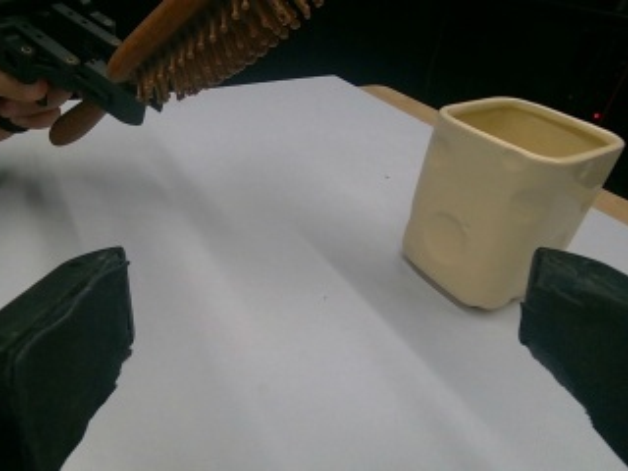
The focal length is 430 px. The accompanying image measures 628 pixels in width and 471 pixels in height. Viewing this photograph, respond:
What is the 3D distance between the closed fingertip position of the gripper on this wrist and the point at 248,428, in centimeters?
12.4

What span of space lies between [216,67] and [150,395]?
0.16m

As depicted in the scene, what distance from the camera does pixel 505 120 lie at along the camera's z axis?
29.0 cm

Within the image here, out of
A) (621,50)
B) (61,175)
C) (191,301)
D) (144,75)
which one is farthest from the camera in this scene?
(621,50)

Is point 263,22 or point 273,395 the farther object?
point 273,395

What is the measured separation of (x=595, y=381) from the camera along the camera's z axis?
77 mm

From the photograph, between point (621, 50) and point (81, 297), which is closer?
point (81, 297)

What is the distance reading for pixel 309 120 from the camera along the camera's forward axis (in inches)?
20.25

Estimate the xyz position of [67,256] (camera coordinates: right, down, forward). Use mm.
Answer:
(-167, 14, 278)

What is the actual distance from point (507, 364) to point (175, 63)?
238 millimetres

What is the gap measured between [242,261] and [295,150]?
18.7 cm

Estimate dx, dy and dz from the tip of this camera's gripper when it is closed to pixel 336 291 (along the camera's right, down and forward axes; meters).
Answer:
(0.012, 0.030, 0.168)

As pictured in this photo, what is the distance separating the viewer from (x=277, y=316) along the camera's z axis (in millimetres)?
257

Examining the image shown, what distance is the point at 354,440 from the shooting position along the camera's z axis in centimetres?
19.9

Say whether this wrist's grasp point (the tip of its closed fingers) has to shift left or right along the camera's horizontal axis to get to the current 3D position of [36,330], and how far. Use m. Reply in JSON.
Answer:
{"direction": "left", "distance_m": 0.042}

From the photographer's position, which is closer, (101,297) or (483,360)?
(101,297)

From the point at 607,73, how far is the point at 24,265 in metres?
2.07

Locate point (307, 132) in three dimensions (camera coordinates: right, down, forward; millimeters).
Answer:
(-8, -117, 486)

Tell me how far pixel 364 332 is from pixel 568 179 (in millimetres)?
134

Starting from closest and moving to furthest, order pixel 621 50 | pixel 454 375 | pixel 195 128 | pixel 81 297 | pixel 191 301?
pixel 81 297 → pixel 454 375 → pixel 191 301 → pixel 195 128 → pixel 621 50

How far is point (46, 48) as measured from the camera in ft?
0.77

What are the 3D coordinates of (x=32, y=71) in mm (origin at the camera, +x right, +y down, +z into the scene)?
(-160, -93, 231)

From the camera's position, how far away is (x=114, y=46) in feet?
0.87

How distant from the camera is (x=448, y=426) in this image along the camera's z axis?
0.691 feet

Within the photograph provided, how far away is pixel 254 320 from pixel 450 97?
1.48 meters

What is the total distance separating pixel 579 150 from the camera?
0.26 meters

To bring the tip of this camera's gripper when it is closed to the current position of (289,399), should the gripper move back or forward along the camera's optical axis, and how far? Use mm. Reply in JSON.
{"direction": "forward", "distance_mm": 100}
